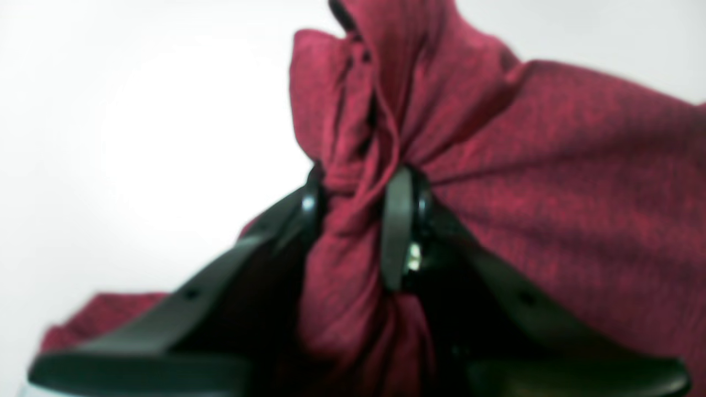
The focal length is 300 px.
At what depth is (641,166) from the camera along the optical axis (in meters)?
0.11

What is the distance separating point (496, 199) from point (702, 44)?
16.7cm

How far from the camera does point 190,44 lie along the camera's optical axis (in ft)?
0.39

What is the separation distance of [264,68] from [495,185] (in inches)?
4.07

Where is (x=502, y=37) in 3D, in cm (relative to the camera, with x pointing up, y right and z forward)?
(7.9, 6.9, 14.4)

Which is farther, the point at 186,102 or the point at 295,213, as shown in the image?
the point at 186,102

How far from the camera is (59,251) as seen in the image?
10.7 cm

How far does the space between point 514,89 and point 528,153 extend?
2.5cm

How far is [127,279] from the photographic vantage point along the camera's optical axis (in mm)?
110

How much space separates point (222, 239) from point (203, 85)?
0.208 feet

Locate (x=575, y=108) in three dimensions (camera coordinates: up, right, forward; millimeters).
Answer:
(35, 80, 110)

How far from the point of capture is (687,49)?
154mm

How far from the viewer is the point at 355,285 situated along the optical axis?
8.7 centimetres

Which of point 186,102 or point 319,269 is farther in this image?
point 186,102

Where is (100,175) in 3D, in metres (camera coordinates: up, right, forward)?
(0.010, -0.097, 0.112)

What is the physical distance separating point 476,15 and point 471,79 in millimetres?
63

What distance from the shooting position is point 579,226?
10.5 centimetres

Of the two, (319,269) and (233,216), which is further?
(233,216)

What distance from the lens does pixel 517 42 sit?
14.5cm

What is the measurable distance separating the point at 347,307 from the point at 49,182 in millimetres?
120

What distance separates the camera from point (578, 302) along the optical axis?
0.352 ft
